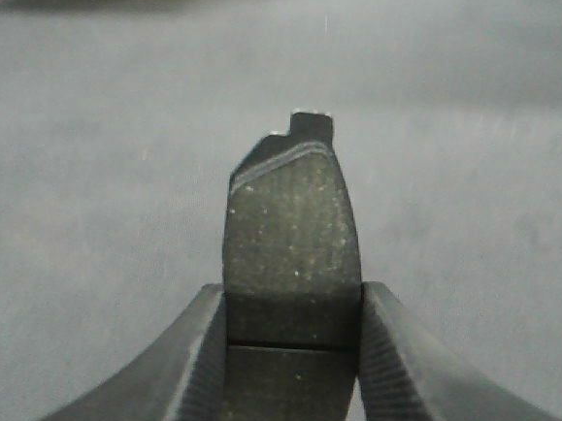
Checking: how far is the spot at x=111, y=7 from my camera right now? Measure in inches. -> 38.6 inches
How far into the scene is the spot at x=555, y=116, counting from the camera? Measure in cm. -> 56.1 centimetres
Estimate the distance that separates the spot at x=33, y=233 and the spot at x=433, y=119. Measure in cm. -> 46.8 centimetres
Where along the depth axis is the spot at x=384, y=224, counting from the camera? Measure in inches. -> 18.2 inches
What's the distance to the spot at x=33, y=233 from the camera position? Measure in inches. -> 19.9 inches
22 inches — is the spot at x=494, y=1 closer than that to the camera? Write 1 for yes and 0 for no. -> 0
